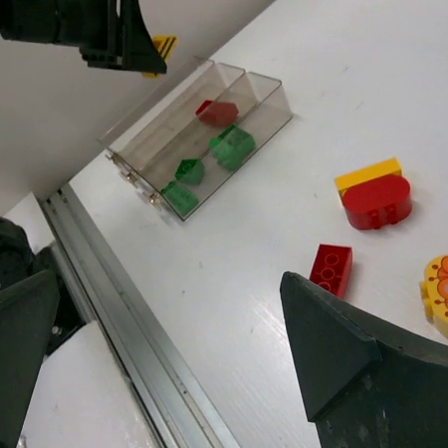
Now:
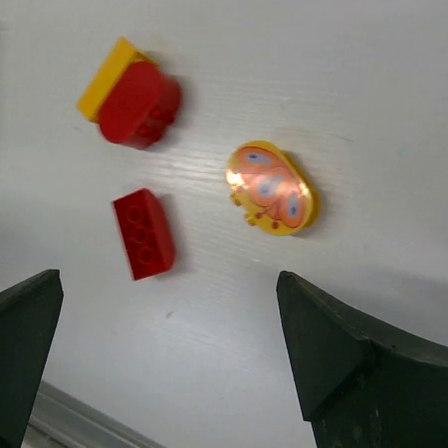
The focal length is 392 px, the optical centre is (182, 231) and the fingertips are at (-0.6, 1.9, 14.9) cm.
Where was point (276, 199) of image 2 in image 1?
out of view
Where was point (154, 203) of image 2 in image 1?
[350, 261]
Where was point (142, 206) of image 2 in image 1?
[342, 258]
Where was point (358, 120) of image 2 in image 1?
out of view
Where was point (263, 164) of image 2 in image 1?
out of view
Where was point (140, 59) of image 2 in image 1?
[400, 175]
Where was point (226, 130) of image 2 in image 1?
[433, 246]
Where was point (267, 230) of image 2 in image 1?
[439, 314]
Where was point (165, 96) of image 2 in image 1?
[403, 204]
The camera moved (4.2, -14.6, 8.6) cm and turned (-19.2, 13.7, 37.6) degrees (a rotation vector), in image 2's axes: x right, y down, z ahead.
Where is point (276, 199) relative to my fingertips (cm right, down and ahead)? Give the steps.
Match in image 1: out of view, so can't triangulate
Depth by eye ≈ 23.4 cm
Right of the camera = (x - centre x) · depth / focal length = (276 - 182) · 23.4 / 392 = 5.6 cm
Down from the camera = (y - centre y) · depth / focal length = (199 - 231) · 23.4 / 392 = -1.9 cm
Offset = (right, down, depth) - fingertips = (5.6, -1.9, 23.4) - (-0.6, 1.9, 14.9) = (6.2, -3.8, 8.5) cm
Between the fingers? no
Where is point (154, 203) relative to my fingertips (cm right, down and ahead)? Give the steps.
Match in image 1: (350, 261)
Lens distortion: small
Corrected for the turn = (350, 261) rotated by (19.2, -13.7, -37.6) degrees = (202, 57)
Parallax in y = 57 - 203 = -146 px
Pixels from centre = 57 - 231 = -174 px
Depth = (focal length · move down - pixels from centre · move ahead) / parallax = (392 · (-14.6) - (-174) · 8.6) / (-146) = (-5723.2 - (-1496.4)) / (-146) = -4226.8 / (-146) = 29.0 cm
Right of the camera = (x - centre x) · depth / focal length = (154 - 182) · 29.0 / 392 = -2.1 cm
Down from the camera = (y - centre y) · depth / focal length = (203 - 231) · 29.0 / 392 = -2.1 cm
Offset = (right, down, depth) - fingertips = (-2.1, -2.1, 29.0) - (-0.6, 1.9, 14.9) = (-1.5, -4.0, 14.1) cm
Between the fingers? no
